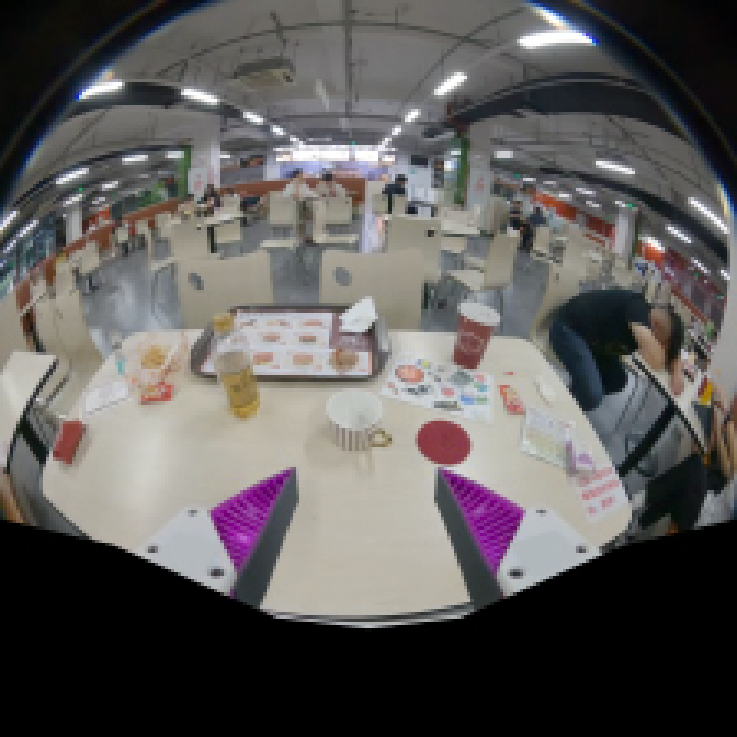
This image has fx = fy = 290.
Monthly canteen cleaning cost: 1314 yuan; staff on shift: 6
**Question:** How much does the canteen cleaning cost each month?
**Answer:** The canteen cleaning costs 1314 yuan each month.

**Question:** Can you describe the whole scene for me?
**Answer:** A two-fingered gripper with purple ridged pads is held over a pale table in a large indoor dining area. On the table are a tray, a bottle of yellowish liquid, a striped mug, a dark red cup, a red disc and assorted papers and packets. Behind it are rows of chairs and tables with a few people seated, including one slumped over a table on the right.

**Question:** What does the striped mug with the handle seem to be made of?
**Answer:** Ceramic, by the look of it.

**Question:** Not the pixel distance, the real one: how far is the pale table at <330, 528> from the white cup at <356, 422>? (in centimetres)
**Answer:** Approximately 16.0 cm

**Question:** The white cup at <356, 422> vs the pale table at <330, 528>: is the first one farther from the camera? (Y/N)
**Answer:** Y

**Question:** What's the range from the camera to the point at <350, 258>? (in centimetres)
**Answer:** Approximately 84.5 cm

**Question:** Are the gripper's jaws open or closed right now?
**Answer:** The gripper is open, with a wide gap between its two jaws.

